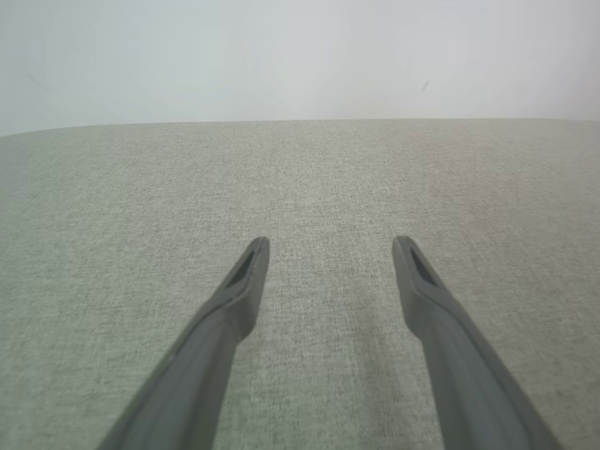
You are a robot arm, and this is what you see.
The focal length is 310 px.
Question: What's the distance from my viewpoint to the point at <284, 362>? Give it in centimetres. A rough figure will do.
Answer: 12 centimeters

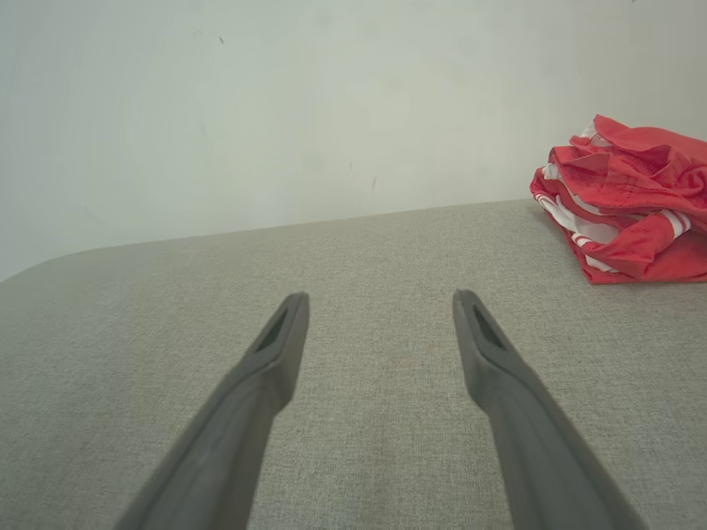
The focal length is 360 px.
Question: What's the distance from my viewpoint to the point at <185, 20>? Give it in centimetres. A rough figure will do.
Answer: 58 centimeters

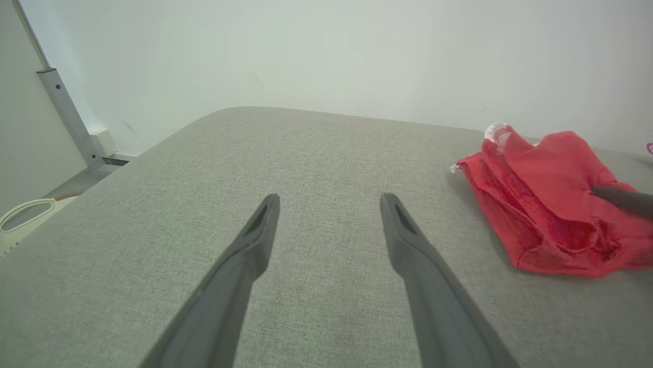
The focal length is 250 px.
Question: What's the distance from my viewpoint to the point at <224, 217>? Give it in centimetres. A rough figure will do.
Answer: 24 centimeters

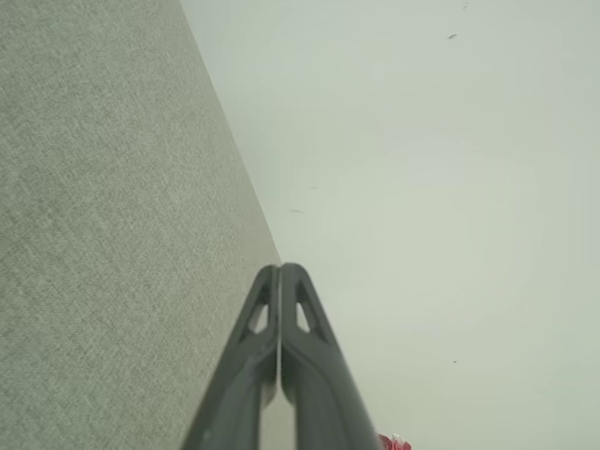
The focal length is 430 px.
Question: What's the distance from my viewpoint to the point at <341, 227>? Give it in centimetres. A rough figure will do.
Answer: 66 centimeters

